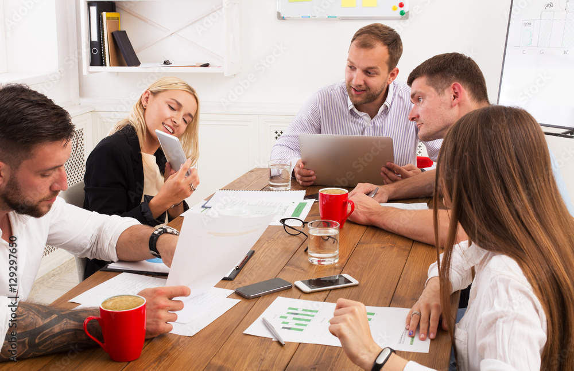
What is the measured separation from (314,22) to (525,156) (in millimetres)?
2429

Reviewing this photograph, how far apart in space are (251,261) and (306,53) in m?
2.16

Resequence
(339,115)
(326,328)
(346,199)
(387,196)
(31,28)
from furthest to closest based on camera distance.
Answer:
(31,28) > (339,115) > (387,196) > (346,199) > (326,328)

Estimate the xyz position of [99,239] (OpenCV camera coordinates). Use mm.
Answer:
(-507, 148, 1398)

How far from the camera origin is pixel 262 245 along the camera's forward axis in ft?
4.80

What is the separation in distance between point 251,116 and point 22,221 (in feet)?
7.26

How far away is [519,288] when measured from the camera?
2.85ft

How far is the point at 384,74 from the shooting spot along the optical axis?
2.38 m

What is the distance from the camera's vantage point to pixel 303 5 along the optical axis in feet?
10.3

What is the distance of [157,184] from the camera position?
201 centimetres

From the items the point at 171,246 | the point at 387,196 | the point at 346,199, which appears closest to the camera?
the point at 171,246

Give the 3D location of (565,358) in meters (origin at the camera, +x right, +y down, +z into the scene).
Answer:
(0.49, 0.31, 0.92)

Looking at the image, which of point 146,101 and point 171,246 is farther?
point 146,101

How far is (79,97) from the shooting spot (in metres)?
3.53

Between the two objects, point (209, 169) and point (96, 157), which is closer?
point (96, 157)

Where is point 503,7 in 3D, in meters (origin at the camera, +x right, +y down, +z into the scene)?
(1.23, -1.01, 2.93)

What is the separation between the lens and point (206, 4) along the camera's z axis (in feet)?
10.6

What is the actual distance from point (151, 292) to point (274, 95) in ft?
8.06

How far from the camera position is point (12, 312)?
94cm

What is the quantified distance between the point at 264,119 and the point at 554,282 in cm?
259

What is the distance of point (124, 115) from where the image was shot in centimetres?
347

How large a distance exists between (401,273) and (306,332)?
386 millimetres

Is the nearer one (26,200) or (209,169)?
(26,200)
